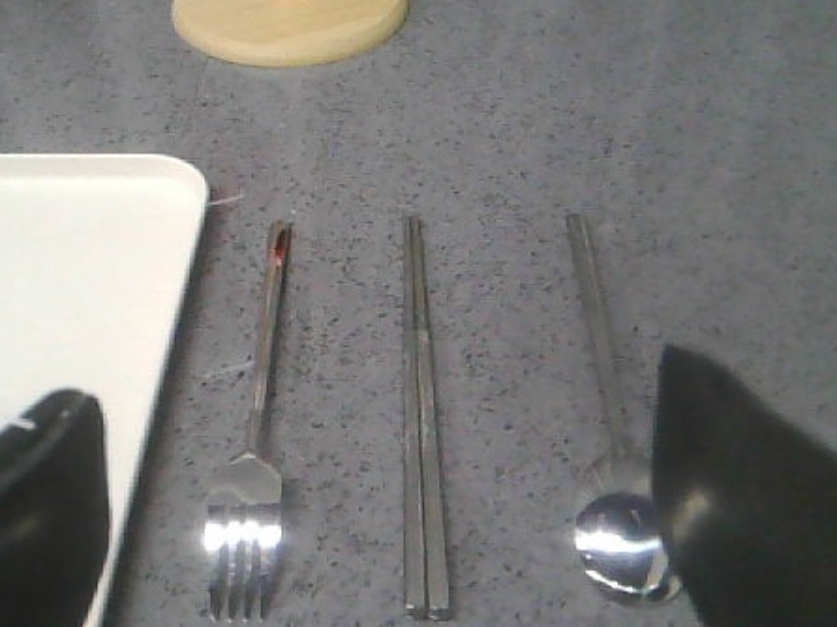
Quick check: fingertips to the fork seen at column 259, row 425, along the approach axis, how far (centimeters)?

19.2 cm.

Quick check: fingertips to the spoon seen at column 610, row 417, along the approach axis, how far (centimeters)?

19.4 cm.

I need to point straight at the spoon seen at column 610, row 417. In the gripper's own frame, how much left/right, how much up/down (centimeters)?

8.5 cm to the right; 12.5 cm down.

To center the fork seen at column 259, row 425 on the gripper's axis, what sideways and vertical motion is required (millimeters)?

44 mm to the left; 128 mm down.

